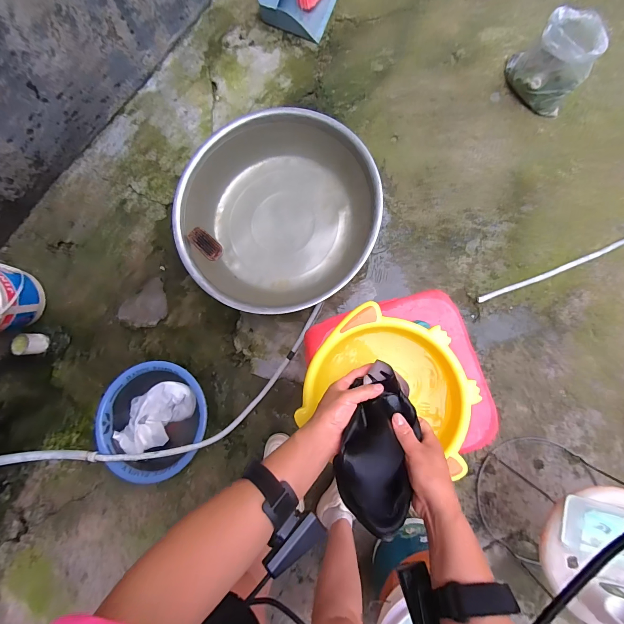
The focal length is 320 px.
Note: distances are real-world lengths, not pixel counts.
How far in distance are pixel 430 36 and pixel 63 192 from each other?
1.49 m

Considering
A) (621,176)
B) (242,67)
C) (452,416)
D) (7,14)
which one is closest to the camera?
(452,416)

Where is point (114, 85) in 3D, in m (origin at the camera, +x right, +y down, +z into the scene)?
(-0.707, -0.811, 1.133)

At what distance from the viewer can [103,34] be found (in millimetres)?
1013

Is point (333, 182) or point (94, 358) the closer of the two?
point (333, 182)

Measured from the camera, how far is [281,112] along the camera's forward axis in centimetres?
102.2

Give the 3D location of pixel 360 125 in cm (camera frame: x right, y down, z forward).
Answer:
(18.0, -68.5, 116.7)

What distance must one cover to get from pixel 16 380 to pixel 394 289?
1.47 meters

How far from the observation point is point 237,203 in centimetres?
112.9

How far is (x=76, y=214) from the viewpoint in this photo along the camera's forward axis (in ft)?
3.95

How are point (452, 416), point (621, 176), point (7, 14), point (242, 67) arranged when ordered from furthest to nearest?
point (242, 67)
point (621, 176)
point (7, 14)
point (452, 416)

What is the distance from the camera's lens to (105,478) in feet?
3.51

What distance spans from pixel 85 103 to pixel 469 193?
4.463 ft

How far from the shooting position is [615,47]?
3.543 ft

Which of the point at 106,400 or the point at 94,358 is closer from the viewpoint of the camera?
the point at 106,400

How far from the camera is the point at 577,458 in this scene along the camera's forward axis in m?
0.96

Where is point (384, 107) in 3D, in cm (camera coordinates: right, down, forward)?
(26.6, -74.9, 116.4)

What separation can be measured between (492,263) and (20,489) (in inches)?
69.12

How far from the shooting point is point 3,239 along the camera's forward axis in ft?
3.79

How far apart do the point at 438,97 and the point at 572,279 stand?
776 mm

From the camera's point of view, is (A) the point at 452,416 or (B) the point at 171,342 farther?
(B) the point at 171,342

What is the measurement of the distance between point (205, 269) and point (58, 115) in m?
0.72

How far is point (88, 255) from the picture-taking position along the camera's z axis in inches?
48.11
